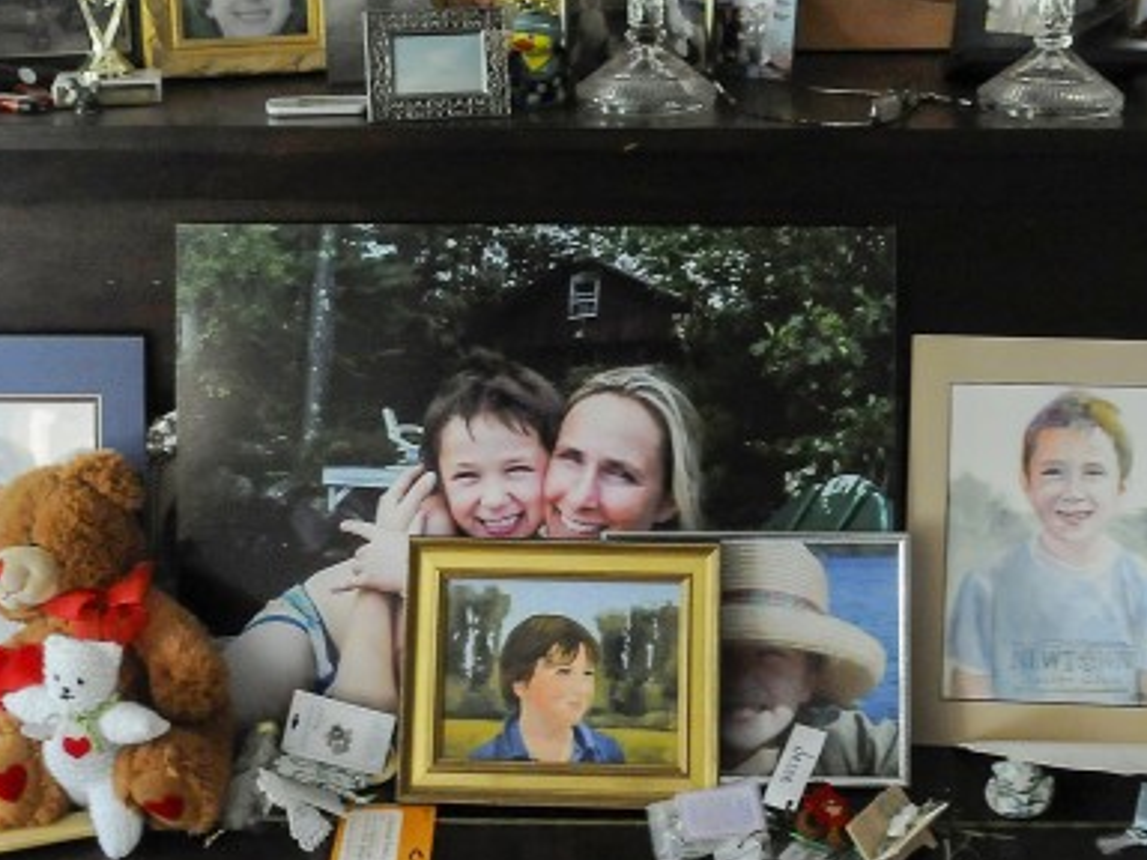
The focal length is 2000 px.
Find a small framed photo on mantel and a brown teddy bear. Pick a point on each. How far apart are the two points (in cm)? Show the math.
Small framed photo on mantel: pixel (557, 673), depth ~ 177.2 cm
Brown teddy bear: pixel (85, 598), depth ~ 172.8 cm
Offset across the image ~ 41.4 cm
Depth offset = 177.2 - 172.8 = 4.4 cm
Straight-line distance = sqrt(offset across the image**2 + depth offset**2) = sqrt(41.4**2 + 4.4**2) = 41.6 cm
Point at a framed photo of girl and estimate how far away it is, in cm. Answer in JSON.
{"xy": [1070, 538], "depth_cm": 181.4}
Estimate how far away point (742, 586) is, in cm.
179.1
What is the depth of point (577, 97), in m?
1.82
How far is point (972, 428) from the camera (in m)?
1.81
